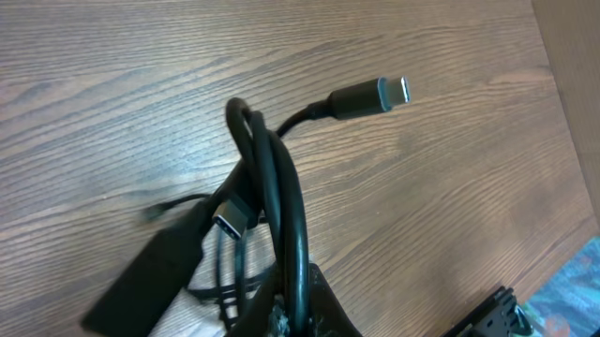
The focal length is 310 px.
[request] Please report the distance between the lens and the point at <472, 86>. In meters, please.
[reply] The distance from the camera to the point at <472, 86> is 0.582 m.
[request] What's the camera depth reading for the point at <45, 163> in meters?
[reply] The point at <45, 163> is at a depth of 0.287 m.
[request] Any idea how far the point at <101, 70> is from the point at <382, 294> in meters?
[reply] The distance of the point at <101, 70> from the point at <382, 294> is about 0.449 m.
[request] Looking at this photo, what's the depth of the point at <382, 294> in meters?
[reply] From where the picture was taken, the point at <382, 294> is about 0.437 m away.
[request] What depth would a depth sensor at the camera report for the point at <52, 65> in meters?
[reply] The range from the camera to the point at <52, 65> is 0.299 m.
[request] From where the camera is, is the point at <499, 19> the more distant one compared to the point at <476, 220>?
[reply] Yes.
